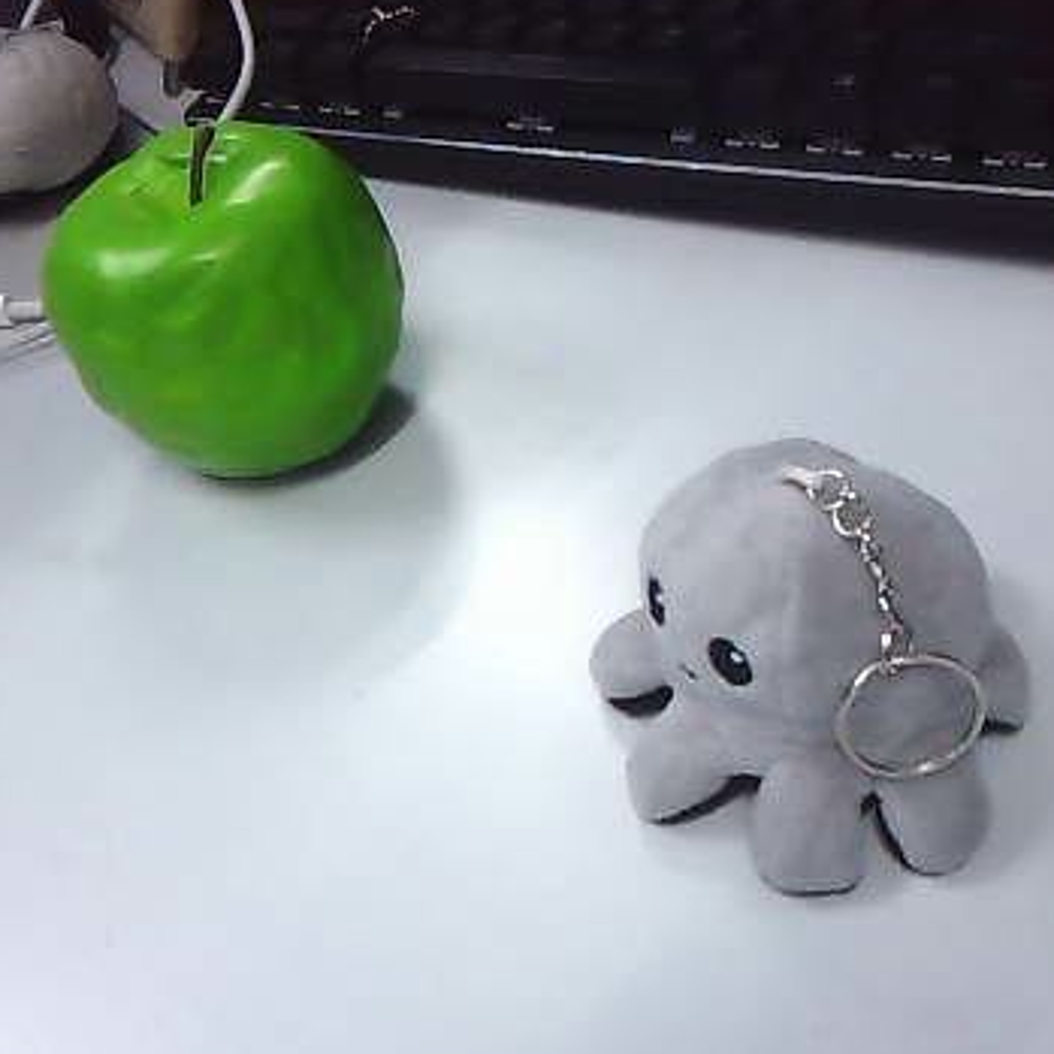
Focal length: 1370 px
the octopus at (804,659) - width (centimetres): 6.4
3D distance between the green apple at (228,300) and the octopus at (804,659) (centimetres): 15.6
